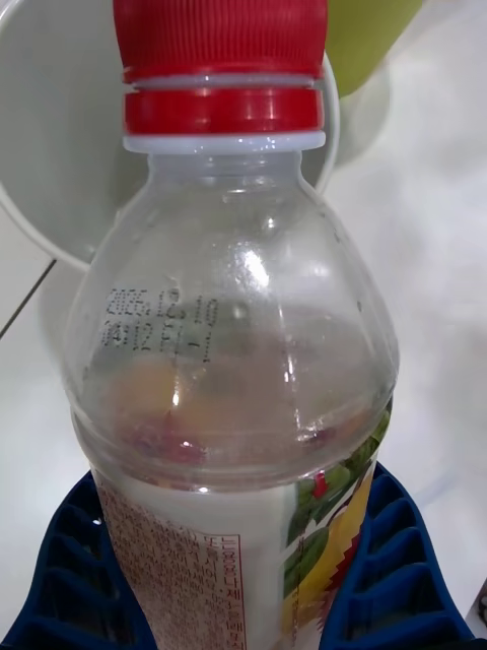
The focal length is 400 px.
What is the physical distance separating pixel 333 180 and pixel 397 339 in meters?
0.201

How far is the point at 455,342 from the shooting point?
467mm

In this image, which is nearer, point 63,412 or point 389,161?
point 63,412

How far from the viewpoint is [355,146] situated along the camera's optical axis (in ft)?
1.558

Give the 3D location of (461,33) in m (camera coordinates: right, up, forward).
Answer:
(0.276, 0.371, 0.499)

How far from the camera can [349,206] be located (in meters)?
0.468

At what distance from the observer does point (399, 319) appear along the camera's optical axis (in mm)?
463

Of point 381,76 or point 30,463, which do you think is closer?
point 30,463

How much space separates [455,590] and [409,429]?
18.7cm

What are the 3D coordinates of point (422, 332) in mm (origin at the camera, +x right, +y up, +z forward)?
(211, -6, 465)

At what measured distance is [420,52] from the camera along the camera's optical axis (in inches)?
19.37

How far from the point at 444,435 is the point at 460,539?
118 millimetres

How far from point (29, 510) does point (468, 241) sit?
57.8cm

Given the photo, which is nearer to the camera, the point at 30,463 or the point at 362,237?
the point at 30,463

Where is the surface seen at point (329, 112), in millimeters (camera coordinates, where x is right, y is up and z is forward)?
(52, 128, 237)

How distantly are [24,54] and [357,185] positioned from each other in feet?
1.165

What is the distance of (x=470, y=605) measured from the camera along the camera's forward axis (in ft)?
1.470

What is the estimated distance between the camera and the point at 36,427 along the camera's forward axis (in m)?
0.412

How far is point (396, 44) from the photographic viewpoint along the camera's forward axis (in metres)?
0.490

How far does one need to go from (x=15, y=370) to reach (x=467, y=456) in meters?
0.510

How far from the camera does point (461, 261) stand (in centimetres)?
47.6
